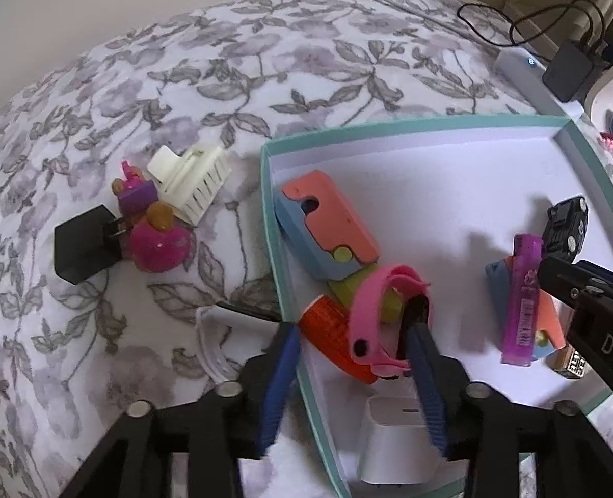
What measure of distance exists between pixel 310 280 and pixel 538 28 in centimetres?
55.9

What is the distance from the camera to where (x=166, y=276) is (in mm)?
196

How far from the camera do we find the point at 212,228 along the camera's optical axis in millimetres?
207

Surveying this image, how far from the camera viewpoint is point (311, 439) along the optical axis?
15.5cm

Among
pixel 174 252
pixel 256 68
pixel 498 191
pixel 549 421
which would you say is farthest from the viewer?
pixel 256 68

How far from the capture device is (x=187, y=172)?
19.6cm

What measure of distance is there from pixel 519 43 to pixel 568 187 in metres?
0.275

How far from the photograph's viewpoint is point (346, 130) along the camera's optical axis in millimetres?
197

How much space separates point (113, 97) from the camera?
27.4 cm

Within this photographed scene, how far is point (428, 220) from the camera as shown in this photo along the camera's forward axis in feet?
0.649

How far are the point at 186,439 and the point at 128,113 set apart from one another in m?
0.304

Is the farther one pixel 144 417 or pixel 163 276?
pixel 163 276

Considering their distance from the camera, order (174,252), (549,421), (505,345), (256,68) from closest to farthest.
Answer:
1. (549,421)
2. (505,345)
3. (174,252)
4. (256,68)

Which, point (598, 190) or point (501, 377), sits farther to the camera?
point (598, 190)

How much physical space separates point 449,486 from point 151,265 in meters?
0.217

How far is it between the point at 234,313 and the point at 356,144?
0.138 m

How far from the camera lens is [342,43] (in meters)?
0.279

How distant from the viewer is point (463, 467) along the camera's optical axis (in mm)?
136

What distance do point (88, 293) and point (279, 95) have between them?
0.223m

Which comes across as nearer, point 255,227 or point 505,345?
point 505,345

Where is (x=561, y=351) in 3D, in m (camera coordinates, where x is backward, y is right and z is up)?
(-0.152, 0.170, -0.072)

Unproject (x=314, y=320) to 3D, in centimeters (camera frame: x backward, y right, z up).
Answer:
(-15.6, 0.3, -3.6)

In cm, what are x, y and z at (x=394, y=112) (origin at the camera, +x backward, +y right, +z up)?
(-24.0, 7.1, 11.6)
